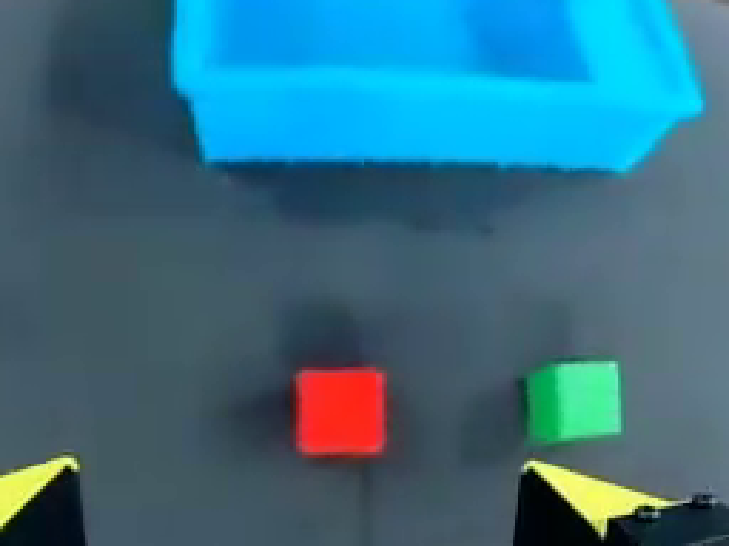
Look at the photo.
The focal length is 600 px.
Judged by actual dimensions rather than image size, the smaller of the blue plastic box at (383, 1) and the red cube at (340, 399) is the red cube.
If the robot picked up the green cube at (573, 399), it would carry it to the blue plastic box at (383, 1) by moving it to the left in the frame.
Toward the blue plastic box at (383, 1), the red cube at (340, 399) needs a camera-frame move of 3.2 centimetres to the right, 19.4 centimetres up and 10.1 centimetres forward.
